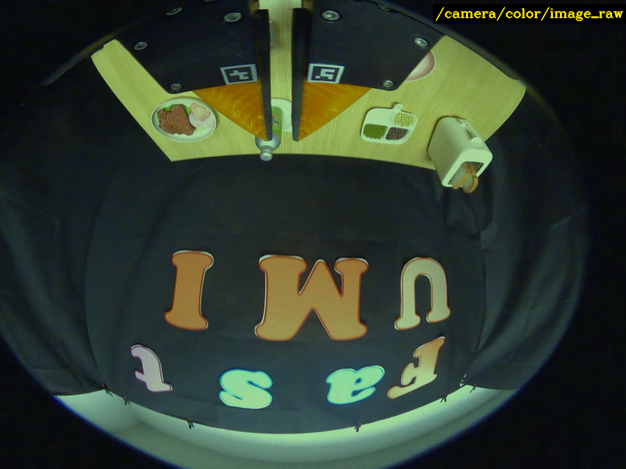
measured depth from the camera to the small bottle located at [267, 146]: 410 millimeters
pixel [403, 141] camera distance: 579 millimeters
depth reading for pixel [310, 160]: 794 millimeters
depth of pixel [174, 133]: 454 millimeters
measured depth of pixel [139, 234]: 595 millimeters
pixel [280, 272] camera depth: 641 millimeters
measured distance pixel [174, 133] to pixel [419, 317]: 1088 millimeters
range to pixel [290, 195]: 733 millimeters
